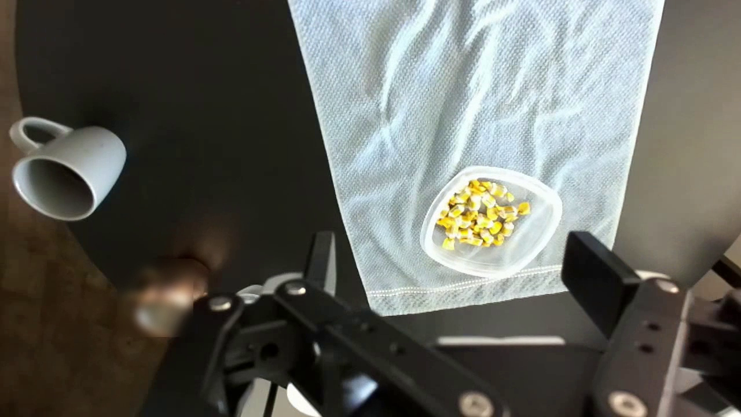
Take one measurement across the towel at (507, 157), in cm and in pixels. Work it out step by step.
Physical size ~ 42.1 cm
Opposite edges: (328, 157), (631, 157)
Size in the image = 631 - 328 = 303 px
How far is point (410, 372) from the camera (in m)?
0.077
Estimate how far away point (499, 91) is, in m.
0.536
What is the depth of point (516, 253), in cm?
67.6
